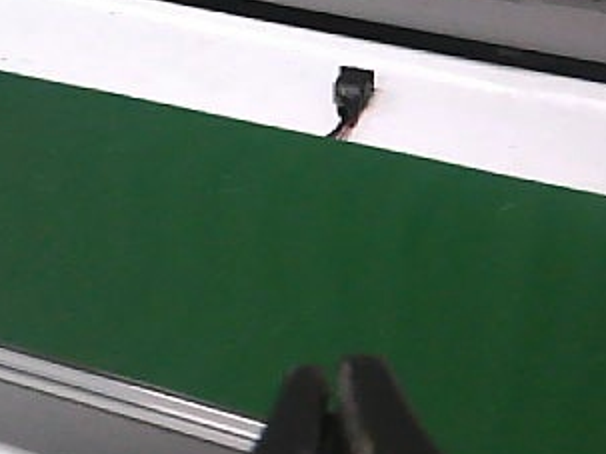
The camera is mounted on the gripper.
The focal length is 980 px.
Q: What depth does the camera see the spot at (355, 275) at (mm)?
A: 385
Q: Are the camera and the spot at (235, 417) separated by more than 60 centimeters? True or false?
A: false
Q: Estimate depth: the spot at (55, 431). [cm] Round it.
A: 40
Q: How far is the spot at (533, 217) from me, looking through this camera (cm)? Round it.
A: 40
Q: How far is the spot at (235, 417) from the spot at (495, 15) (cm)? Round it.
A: 33
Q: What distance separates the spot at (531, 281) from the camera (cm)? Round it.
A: 38
